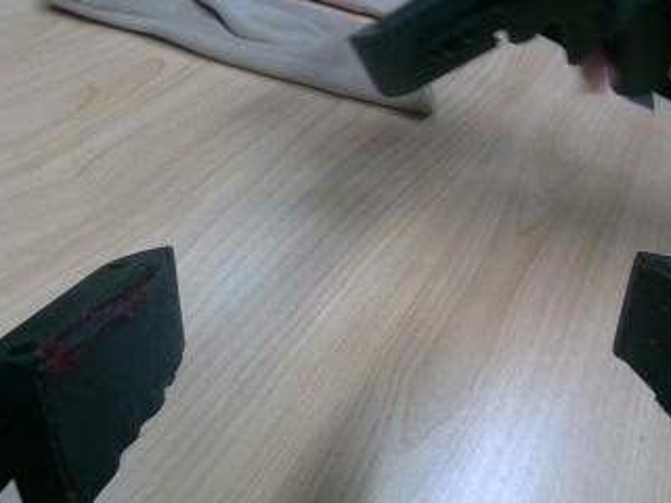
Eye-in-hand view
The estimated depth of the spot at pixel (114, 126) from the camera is 22.8 centimetres.
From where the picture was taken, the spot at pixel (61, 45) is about 25.9 centimetres away.
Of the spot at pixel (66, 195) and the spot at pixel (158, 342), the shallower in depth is the spot at pixel (158, 342).
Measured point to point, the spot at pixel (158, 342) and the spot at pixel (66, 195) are 15.2 centimetres apart.
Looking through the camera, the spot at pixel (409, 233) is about 22.1 centimetres away.
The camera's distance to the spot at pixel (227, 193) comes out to 21.5 centimetres.
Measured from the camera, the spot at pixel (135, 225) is 19.5 centimetres away.
